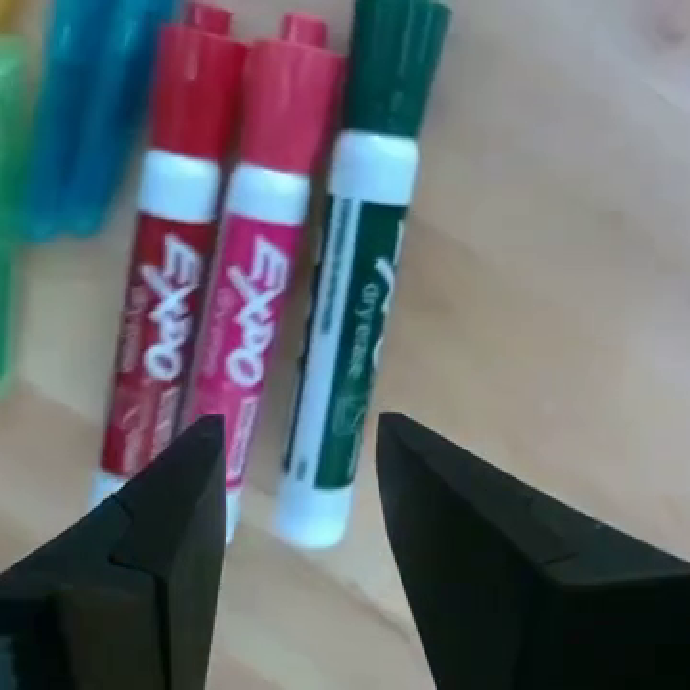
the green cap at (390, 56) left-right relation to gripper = right
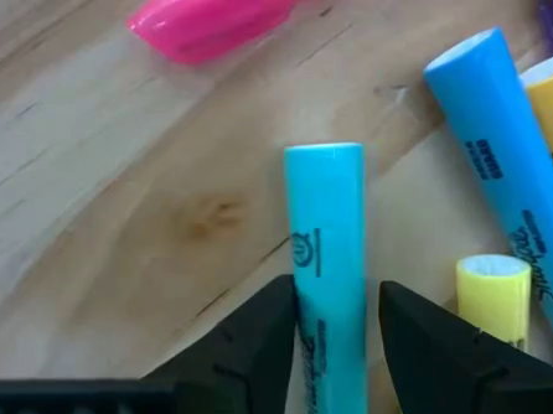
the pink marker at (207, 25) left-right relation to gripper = left
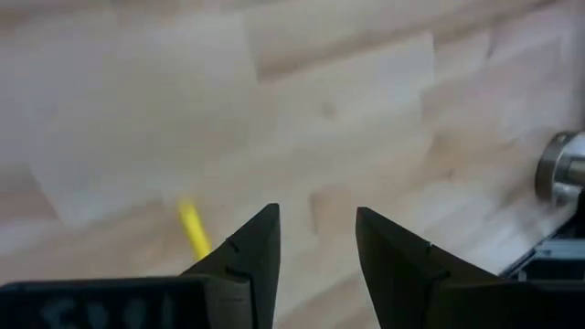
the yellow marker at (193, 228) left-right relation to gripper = left
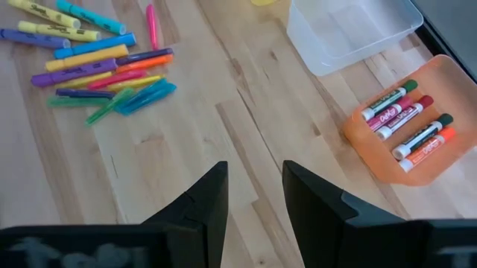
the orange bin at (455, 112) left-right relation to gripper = right
